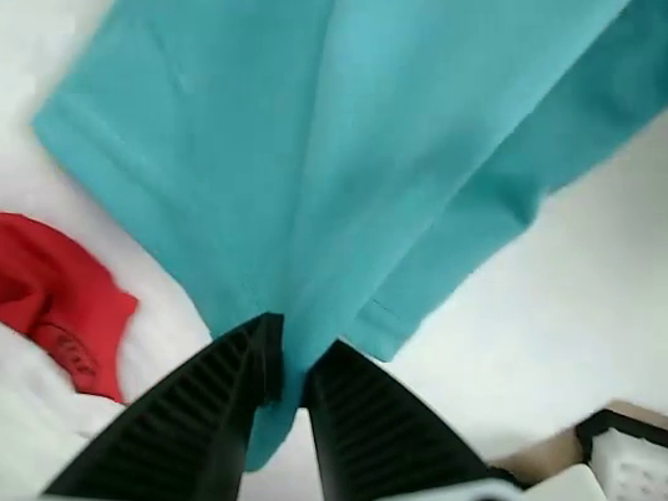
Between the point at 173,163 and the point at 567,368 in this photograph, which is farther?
the point at 567,368

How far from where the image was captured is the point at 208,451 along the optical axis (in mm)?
88

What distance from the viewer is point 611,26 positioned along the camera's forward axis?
0.594ft

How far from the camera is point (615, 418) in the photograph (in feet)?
0.798

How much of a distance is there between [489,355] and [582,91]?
105 millimetres

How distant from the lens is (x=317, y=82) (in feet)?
0.607

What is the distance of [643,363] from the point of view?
233 mm

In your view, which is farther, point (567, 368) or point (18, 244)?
point (567, 368)

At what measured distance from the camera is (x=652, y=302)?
0.730 feet

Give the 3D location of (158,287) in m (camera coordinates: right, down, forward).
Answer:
(-0.067, 0.014, 0.213)

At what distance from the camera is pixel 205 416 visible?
0.095 metres

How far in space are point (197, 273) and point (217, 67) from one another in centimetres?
7.2

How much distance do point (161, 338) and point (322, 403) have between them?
0.135 m

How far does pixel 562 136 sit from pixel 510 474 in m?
0.150

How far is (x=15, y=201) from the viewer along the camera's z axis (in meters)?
0.198

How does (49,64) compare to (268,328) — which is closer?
(268,328)

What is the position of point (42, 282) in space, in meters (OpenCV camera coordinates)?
(-0.101, 0.011, 0.192)

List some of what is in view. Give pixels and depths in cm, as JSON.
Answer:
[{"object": "red shirt", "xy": [29, 278], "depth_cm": 18.9}]
